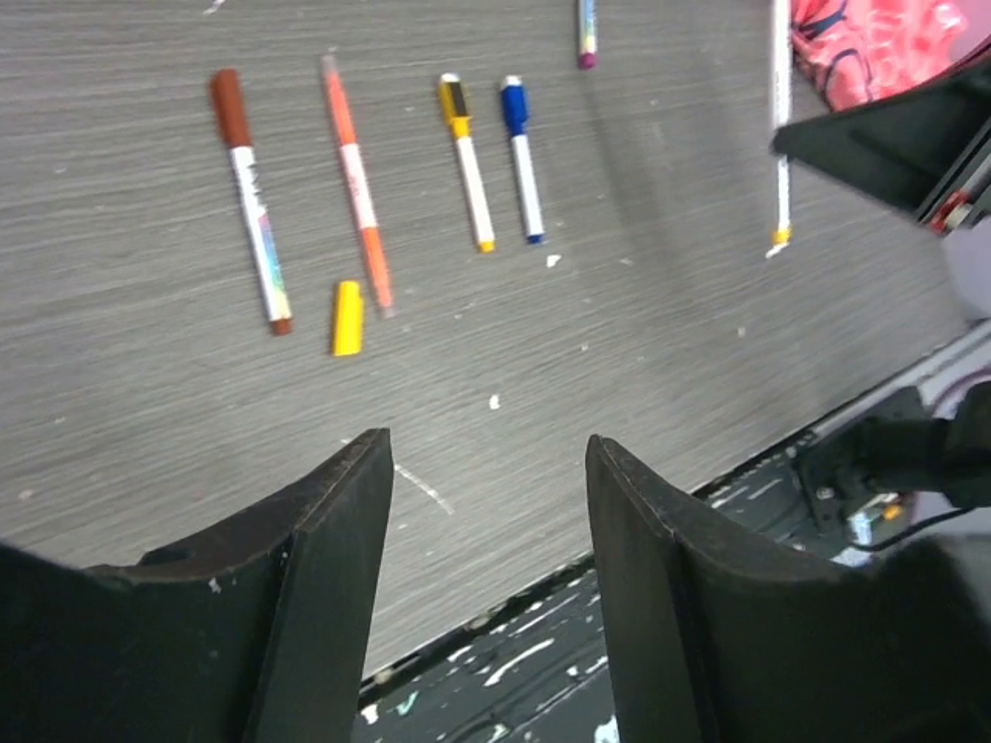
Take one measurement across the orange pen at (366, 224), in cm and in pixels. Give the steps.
Actual size ≈ 15.4 cm
Endpoints: (326, 55), (389, 317)
Size in pixels = sqrt((389 - 326)^2 + (317 - 55)^2) = 269 px
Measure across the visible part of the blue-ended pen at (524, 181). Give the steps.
Actual size ≈ 11.0 cm
Endpoints: (511, 76), (532, 243)
Size in pixels = sqrt((532 - 511)^2 + (243 - 76)^2) = 168 px
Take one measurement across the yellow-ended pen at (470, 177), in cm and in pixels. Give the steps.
Actual size ≈ 11.3 cm
Endpoints: (447, 73), (487, 251)
Size in pixels = sqrt((487 - 447)^2 + (251 - 73)^2) = 182 px
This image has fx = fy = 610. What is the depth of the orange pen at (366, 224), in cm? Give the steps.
Depth = focal length * actual size / size in pixels = 610 * 15.4 / 269 = 34.9 cm
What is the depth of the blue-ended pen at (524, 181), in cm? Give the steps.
Depth = focal length * actual size / size in pixels = 610 * 11.0 / 168 = 39.9 cm
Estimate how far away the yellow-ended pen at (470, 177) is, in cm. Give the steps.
Depth = focal length * actual size / size in pixels = 610 * 11.3 / 182 = 37.9 cm
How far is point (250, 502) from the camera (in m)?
0.307
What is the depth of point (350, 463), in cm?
11.7
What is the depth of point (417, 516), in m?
0.348
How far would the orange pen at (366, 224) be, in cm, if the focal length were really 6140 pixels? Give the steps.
Depth = focal length * actual size / size in pixels = 6140 * 15.4 / 269 = 351.5 cm
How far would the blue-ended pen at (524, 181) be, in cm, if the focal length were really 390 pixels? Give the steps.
Depth = focal length * actual size / size in pixels = 390 * 11.0 / 168 = 25.5 cm
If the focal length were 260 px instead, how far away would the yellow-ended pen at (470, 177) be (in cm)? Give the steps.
Depth = focal length * actual size / size in pixels = 260 * 11.3 / 182 = 16.1 cm
